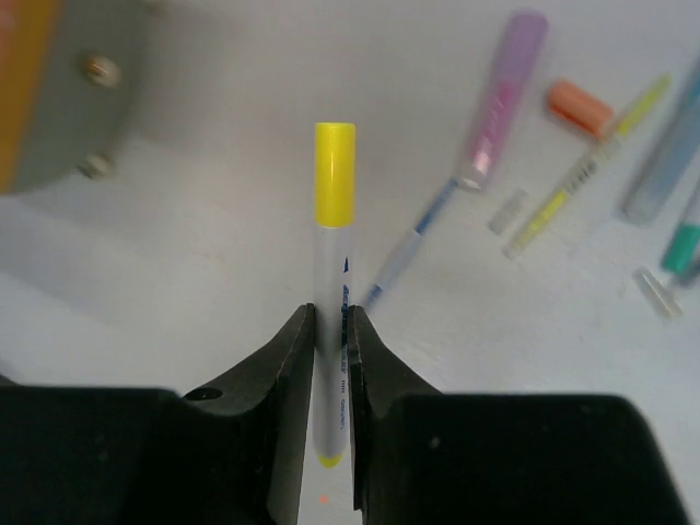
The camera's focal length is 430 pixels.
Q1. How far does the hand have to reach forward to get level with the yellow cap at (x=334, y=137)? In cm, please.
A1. 2.4

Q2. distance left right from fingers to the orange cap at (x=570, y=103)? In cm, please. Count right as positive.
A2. 14.6

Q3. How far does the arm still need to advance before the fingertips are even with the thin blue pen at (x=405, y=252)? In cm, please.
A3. 12.9

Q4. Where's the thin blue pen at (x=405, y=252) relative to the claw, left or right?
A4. right

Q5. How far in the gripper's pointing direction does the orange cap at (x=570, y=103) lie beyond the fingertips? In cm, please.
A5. 17.3

